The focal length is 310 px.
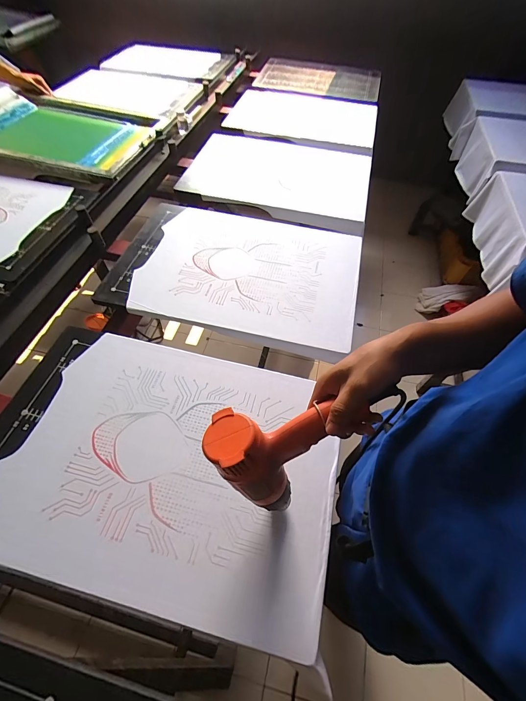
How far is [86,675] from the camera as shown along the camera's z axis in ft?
1.231

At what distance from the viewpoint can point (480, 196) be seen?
1222 mm

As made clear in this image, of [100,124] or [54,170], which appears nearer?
[54,170]

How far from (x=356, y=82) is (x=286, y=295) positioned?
1691 millimetres

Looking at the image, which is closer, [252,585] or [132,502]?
[252,585]

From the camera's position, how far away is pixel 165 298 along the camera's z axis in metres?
0.724

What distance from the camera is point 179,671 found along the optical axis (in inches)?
28.53

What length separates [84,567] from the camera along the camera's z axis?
432 mm

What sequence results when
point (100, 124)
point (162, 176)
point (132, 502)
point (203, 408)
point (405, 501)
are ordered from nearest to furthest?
point (405, 501)
point (132, 502)
point (203, 408)
point (162, 176)
point (100, 124)

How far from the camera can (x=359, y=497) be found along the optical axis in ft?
1.442

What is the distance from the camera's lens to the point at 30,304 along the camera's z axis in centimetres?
73.1

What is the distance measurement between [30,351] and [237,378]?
1.691 metres

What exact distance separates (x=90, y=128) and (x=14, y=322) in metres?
1.165

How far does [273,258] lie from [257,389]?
0.392 m

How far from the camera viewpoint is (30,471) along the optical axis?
50.1cm

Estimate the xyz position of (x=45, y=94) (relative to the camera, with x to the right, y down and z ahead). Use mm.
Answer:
(-931, -1099, 1316)

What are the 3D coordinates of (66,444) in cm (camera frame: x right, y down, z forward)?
(-33.9, 16.2, 52.9)

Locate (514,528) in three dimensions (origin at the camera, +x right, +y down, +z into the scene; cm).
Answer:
(18.2, 12.8, 22.1)

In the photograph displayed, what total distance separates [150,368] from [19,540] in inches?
12.63

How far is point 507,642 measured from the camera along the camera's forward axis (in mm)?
213

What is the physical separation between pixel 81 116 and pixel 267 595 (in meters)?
1.826

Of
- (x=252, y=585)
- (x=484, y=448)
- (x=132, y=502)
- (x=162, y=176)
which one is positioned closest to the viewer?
(x=484, y=448)

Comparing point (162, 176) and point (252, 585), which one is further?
point (162, 176)
